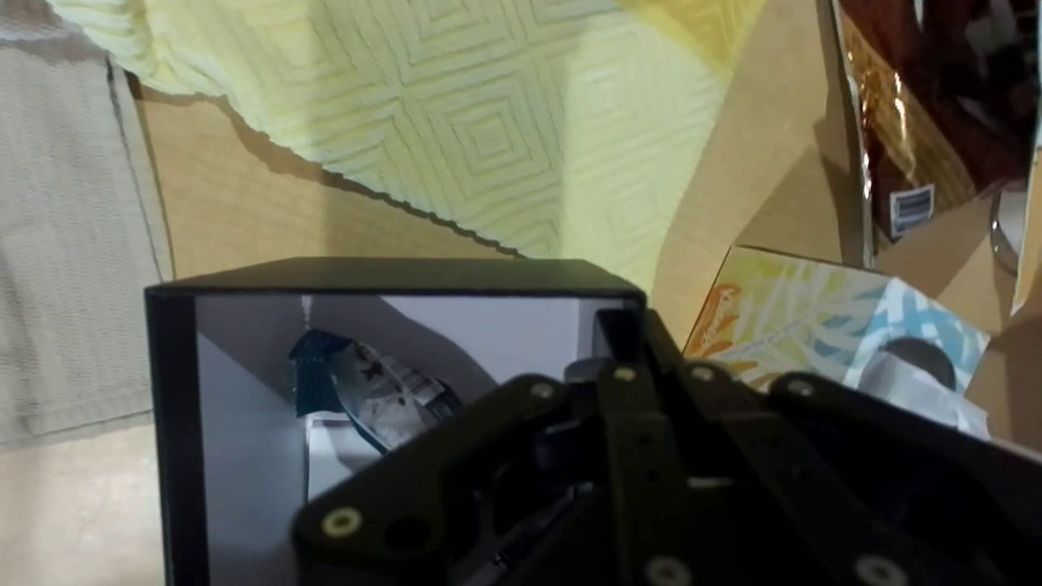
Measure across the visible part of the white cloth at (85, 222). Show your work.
Physical span ≈ 18.7 cm
Edge pixels: (85, 40), (85, 430)
Span in pixels = 430 − 40 = 390 px
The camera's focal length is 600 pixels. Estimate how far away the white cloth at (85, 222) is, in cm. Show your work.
Depth = focal length × physical span / span in pixels = 600 × 18.7 / 390 = 28.8 cm
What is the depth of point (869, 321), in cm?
33.3
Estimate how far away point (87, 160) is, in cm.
27.8
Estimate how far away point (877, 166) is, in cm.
44.5
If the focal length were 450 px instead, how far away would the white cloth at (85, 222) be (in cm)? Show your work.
Depth = focal length × physical span / span in pixels = 450 × 18.7 / 390 = 21.6 cm
